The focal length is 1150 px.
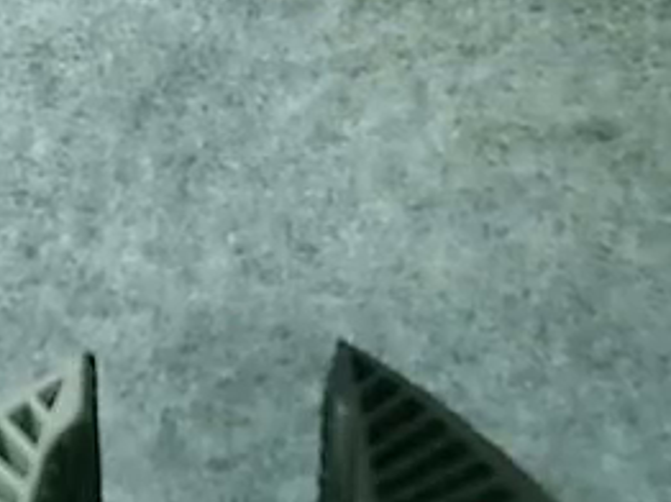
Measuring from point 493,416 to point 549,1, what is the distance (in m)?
0.061

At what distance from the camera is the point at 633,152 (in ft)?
0.545

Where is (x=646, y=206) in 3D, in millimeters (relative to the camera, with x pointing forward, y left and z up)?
(165, -43, 6)

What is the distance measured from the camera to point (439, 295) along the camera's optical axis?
0.161 m

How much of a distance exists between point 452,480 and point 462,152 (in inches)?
2.63

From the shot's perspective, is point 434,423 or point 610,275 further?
point 610,275

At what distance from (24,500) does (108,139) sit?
7.4cm

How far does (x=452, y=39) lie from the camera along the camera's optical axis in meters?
0.169

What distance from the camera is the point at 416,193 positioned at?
16.3cm

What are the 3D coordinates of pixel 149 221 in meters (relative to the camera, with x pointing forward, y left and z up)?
(0.161, 0.026, 0.004)

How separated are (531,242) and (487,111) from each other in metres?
0.020

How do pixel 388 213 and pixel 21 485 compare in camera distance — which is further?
pixel 388 213

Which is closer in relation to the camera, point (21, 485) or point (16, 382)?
point (21, 485)

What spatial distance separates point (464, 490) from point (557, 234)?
0.064 m

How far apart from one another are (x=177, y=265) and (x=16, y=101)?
34mm

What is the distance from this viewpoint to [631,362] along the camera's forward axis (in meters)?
0.160

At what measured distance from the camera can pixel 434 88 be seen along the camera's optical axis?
167 millimetres

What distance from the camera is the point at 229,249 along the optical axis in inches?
6.32

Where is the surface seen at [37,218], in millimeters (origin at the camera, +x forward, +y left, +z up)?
(160, 42, 4)

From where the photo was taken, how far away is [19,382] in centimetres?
15.6

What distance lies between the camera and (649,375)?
160 mm
